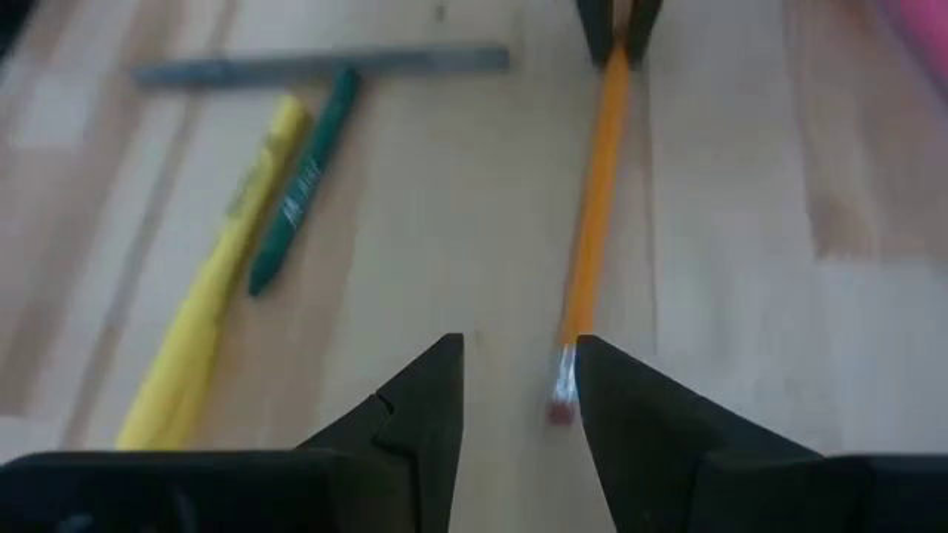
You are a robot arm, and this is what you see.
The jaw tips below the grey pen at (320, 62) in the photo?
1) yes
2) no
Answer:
1)
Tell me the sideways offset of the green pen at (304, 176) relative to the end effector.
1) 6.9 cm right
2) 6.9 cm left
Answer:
2)
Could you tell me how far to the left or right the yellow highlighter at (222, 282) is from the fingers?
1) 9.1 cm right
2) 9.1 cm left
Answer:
2)
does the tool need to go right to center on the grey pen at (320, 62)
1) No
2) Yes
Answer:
1)
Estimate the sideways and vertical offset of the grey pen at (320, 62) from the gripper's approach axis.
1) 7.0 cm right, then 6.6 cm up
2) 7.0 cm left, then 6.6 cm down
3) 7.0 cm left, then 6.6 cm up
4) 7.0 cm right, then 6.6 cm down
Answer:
3)
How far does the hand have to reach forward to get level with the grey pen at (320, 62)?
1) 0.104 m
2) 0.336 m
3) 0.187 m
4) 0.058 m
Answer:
1)
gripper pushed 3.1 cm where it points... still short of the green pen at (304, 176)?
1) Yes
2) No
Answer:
1)
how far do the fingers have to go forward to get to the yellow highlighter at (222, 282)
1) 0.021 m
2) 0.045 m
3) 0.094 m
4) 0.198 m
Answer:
2)
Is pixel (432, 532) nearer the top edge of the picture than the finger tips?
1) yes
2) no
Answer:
2)
